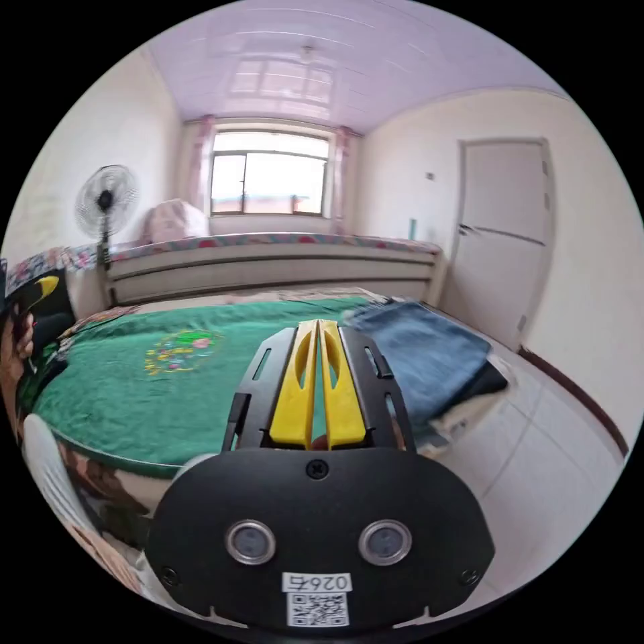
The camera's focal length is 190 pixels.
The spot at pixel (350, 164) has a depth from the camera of 4.07 metres.
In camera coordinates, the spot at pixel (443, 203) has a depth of 2.51 metres.
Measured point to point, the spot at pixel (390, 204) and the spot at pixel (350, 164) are 1.95 metres apart.
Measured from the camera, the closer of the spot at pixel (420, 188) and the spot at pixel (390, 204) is the spot at pixel (420, 188).
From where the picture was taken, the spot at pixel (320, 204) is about 4.67 metres away.
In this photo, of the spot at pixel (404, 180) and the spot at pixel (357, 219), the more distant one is the spot at pixel (357, 219).
